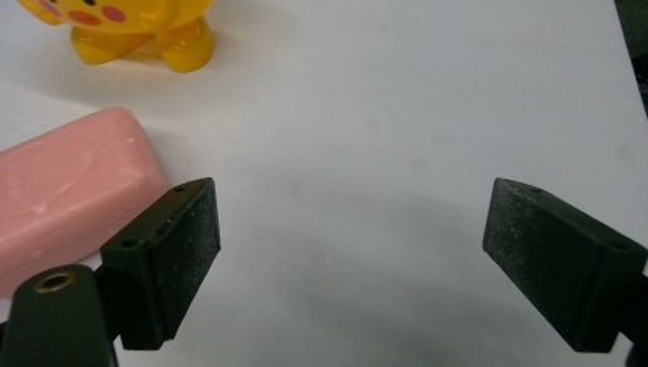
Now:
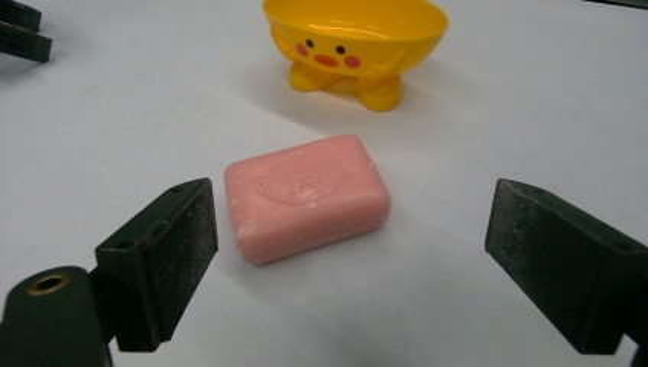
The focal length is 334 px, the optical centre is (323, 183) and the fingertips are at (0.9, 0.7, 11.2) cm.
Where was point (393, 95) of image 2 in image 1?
[198, 49]
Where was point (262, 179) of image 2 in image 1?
out of view
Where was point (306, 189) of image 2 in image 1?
[37, 190]
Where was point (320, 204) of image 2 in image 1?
[53, 206]
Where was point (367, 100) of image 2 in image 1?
[168, 60]
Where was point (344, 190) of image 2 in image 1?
[90, 180]
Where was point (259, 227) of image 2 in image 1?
out of view
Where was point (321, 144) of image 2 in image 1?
[71, 127]
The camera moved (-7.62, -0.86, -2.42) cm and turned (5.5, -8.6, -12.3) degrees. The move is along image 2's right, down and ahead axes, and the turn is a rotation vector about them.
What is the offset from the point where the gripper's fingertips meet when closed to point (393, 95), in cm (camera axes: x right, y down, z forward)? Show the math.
In image 1: (198, 49)
Lens distortion: small
Without the rotation = (198, 49) rotated by (-5.5, 8.6, 12.3) degrees = (281, 72)
Shift in x = 281 - 393 = -112 px
Pixels from centre = 281 - 323 = -42 px
Depth = (focal length × move right - pixels from centre × move ahead) / shift = (334 × (-7.62) - (-42) × (-2.42)) / (-112) = (-2545.08 - 101.64) / (-112) = -2646.72 / (-112) = 23.6 cm
Right of the camera = (x - centre x) × depth / focal length = (393 - 323) × 23.6 / 334 = 4.9 cm
Down from the camera = (y - centre y) × depth / focal length = (95 - 183) × 23.6 / 334 = -6.2 cm
Offset = (right, down, depth) - fingertips = (4.9, -6.2, 23.6) - (0.9, 0.7, 11.2) = (4.0, -6.9, 12.4) cm
Between the fingers? no
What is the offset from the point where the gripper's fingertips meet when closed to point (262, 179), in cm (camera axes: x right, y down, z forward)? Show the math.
In image 1: out of view, so can't triangulate
Estimated depth ≈ 16.4 cm
Right of the camera = (x - centre x) × depth / focal length = (262 - 323) × 16.4 / 334 = -3.0 cm
Down from the camera = (y - centre y) × depth / focal length = (179 - 183) × 16.4 / 334 = -0.2 cm
Offset = (right, down, depth) - fingertips = (-3.0, -0.2, 16.4) - (0.9, 0.7, 11.2) = (-3.9, -0.9, 5.2) cm
Between the fingers? no
